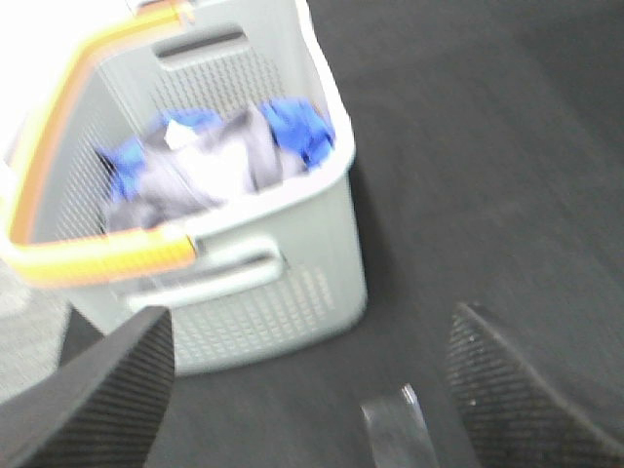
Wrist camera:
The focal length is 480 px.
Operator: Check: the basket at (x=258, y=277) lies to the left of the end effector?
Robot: yes
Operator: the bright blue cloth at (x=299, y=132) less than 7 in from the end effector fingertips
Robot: no
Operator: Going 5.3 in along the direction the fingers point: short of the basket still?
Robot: yes
